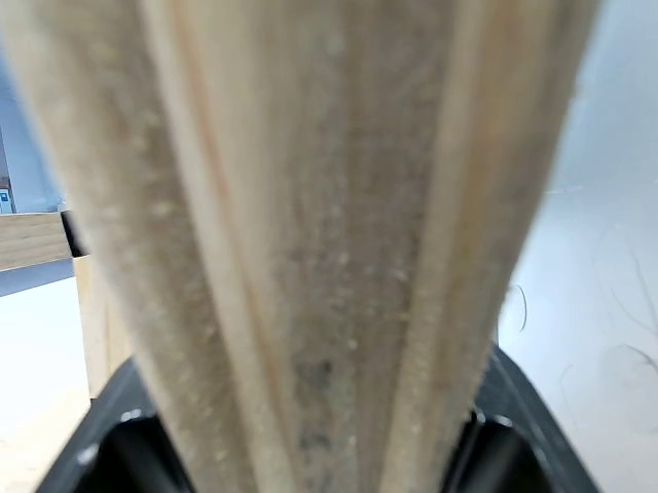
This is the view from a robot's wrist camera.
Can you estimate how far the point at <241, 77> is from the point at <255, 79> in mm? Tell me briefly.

~2 millimeters

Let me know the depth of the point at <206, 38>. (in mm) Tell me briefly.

Approximately 45 millimeters.

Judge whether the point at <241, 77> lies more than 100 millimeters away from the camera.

no

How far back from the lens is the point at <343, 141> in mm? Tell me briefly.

Approximately 49 millimeters.

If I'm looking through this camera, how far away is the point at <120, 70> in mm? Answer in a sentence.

The camera is 48 millimeters from the point at <120, 70>.

